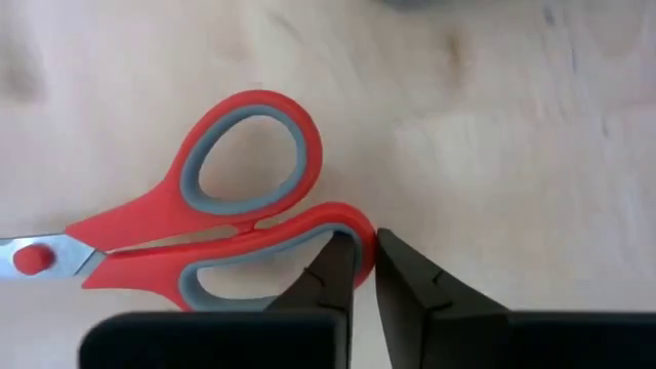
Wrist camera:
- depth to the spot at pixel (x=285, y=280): 5.1in
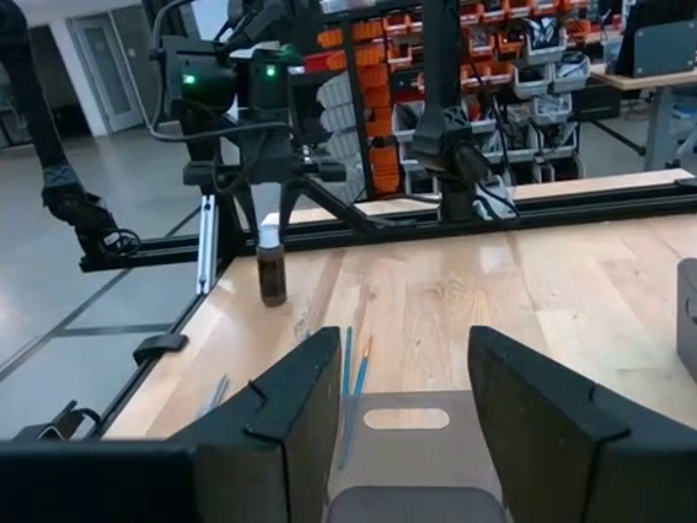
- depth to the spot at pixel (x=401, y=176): 108.1in
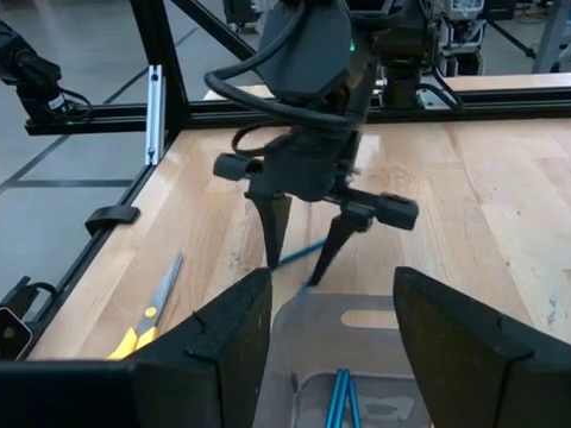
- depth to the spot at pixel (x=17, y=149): 101.2in
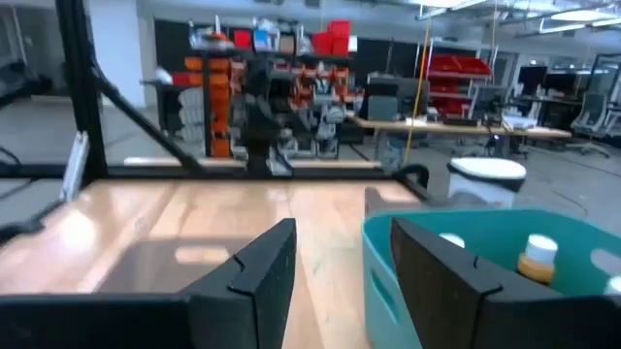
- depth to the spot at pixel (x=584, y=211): 110.7in
